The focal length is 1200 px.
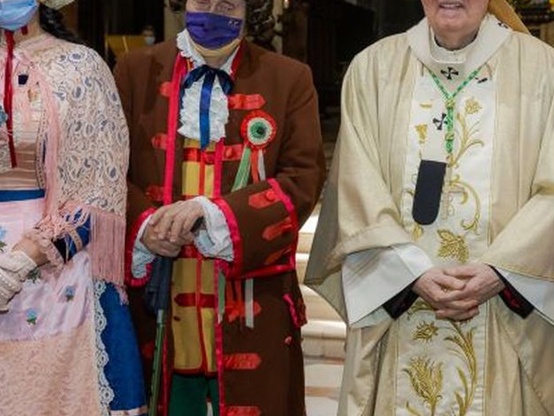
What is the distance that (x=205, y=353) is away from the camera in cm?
313

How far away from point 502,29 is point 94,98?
3.42ft

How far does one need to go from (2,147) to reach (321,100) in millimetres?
6991

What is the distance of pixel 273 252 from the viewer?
3.10 meters

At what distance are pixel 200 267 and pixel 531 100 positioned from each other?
3.14ft

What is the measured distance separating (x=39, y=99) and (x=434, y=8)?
1.02 metres

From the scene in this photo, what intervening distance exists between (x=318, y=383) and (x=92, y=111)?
106 inches

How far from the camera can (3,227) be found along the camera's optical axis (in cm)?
302

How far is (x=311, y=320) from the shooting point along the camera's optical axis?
6.15 metres

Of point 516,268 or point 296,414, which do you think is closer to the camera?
point 516,268

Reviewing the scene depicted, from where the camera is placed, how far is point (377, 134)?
296 centimetres

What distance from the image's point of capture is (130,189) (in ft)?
10.4

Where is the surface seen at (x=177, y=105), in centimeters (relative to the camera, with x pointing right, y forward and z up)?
(-26, 313, 27)

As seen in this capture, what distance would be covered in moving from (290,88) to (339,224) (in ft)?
1.55

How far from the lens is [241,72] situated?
3177 mm

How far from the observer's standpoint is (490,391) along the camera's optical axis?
2834 millimetres

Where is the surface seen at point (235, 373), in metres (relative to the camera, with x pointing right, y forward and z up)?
(-0.10, 3.11, -0.42)

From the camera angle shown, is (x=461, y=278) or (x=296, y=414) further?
(x=296, y=414)

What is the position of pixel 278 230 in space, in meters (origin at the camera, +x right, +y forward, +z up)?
(0.00, 3.08, -0.06)

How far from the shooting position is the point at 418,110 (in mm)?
2921
